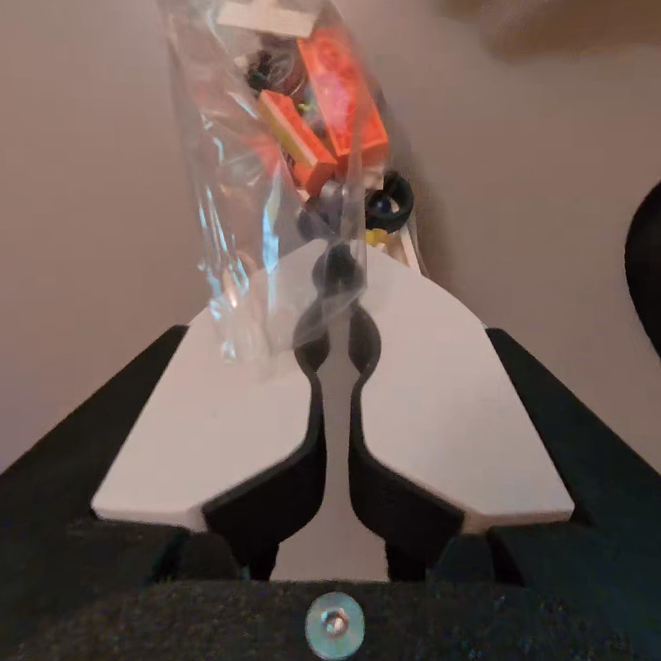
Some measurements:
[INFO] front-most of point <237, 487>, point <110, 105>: Point <237, 487>.
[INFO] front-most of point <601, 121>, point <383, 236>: Point <383, 236>.
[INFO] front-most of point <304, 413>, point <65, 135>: Point <304, 413>.
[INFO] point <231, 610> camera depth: 53 mm.
